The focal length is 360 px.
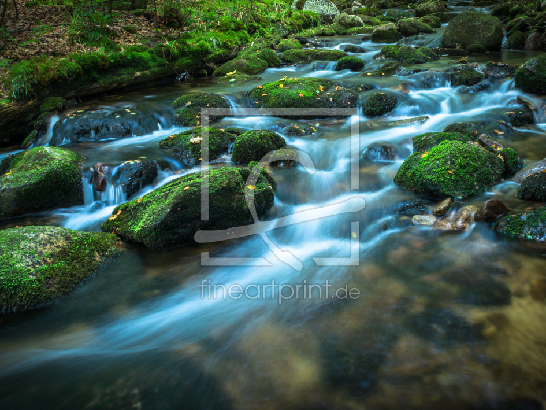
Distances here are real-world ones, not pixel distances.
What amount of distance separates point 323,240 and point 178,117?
535 centimetres

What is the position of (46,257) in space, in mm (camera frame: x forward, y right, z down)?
(3995, -2483, 577)

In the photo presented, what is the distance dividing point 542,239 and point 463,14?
43.0 feet

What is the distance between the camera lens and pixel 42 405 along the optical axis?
2639mm

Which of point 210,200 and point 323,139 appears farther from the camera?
point 323,139

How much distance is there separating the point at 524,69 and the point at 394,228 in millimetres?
6588

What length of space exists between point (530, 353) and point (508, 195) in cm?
304

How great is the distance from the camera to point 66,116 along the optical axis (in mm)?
8262

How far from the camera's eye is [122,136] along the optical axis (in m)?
8.14

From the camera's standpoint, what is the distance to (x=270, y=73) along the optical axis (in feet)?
42.3

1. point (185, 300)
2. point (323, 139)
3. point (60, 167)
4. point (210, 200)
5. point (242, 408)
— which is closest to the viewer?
point (242, 408)

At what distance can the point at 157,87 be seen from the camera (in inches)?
441

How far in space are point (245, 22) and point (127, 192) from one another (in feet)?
39.1

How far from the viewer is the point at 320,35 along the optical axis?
19284 millimetres

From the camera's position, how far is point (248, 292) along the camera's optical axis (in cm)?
425

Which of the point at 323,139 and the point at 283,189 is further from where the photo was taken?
the point at 323,139

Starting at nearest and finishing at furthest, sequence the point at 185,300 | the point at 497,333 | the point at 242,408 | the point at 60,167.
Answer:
the point at 242,408 < the point at 497,333 < the point at 185,300 < the point at 60,167

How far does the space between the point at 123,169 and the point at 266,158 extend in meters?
2.55

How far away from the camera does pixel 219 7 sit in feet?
48.6

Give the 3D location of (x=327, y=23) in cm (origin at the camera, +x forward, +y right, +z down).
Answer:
(2194, 336, -1109)

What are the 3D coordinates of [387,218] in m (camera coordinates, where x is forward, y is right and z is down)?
(5.36, 1.72, 0.20)

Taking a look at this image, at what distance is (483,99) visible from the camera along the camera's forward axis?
354 inches

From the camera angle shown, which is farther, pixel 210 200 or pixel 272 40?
pixel 272 40
